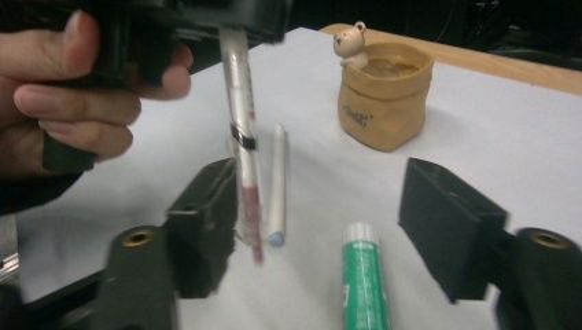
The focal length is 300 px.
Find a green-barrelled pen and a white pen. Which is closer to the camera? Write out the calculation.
Green-barrelled pen: at (363, 274), depth ≈ 17.3 cm
White pen: at (276, 186), depth ≈ 25.8 cm
Compare the depths: 17.3 < 25.8
Closer: green-barrelled pen
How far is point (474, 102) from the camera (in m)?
0.320
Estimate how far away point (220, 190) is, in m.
0.079
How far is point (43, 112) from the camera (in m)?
0.139
